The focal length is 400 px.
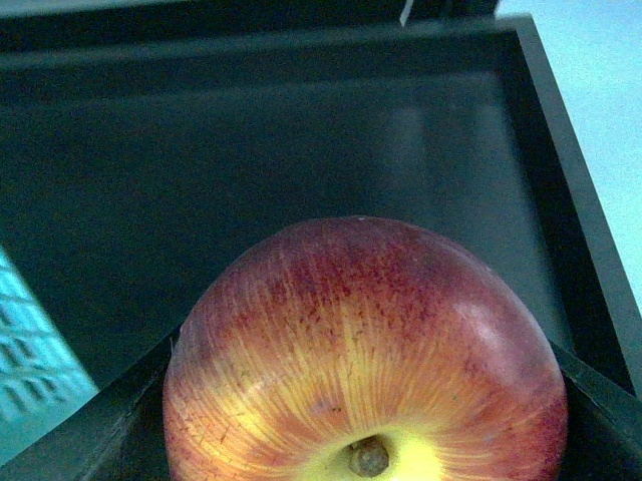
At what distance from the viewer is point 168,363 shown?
2.99 inches

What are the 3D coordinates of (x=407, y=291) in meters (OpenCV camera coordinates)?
(0.013, 0.007, 0.059)

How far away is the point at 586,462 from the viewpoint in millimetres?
71

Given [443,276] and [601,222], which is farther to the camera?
[601,222]

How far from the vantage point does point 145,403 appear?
7.2 centimetres

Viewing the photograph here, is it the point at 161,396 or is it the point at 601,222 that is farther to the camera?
the point at 601,222

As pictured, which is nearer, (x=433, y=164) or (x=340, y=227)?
(x=340, y=227)

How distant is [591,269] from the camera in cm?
35.1

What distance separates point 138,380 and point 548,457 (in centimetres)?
7.1

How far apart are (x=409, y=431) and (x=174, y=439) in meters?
0.037

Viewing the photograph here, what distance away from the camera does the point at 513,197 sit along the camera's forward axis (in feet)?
1.544

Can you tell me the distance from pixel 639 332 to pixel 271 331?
37.1 centimetres

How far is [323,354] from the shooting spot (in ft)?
0.184

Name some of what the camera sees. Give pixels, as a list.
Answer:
- dark tray [301,151]

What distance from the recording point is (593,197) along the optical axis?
1.239 ft

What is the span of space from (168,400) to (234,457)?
0.017 metres

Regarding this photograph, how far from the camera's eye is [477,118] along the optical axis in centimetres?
52.2

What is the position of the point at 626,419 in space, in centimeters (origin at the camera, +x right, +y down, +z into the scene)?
(5.0, 2.9, 6.5)
